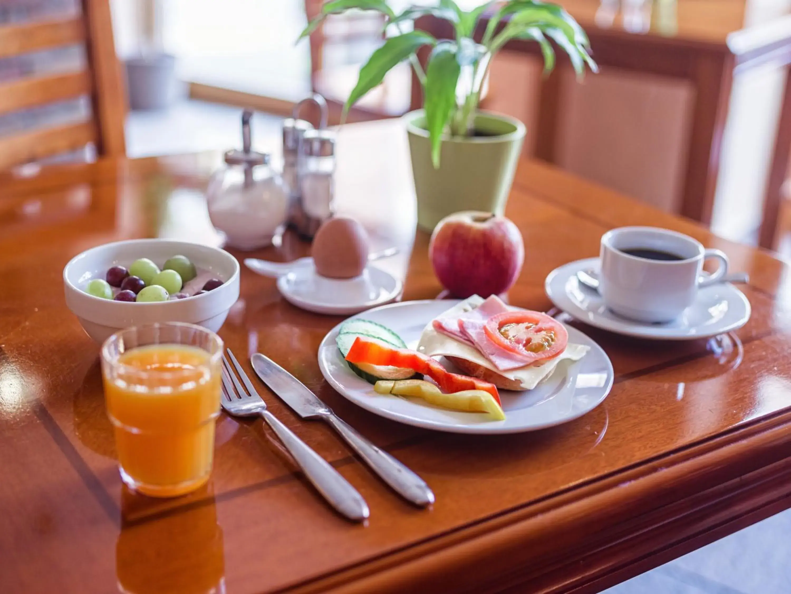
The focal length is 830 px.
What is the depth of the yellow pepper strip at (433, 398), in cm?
66.7
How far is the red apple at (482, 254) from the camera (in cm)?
92.2
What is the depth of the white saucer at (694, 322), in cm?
87.6
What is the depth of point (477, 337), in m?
0.743
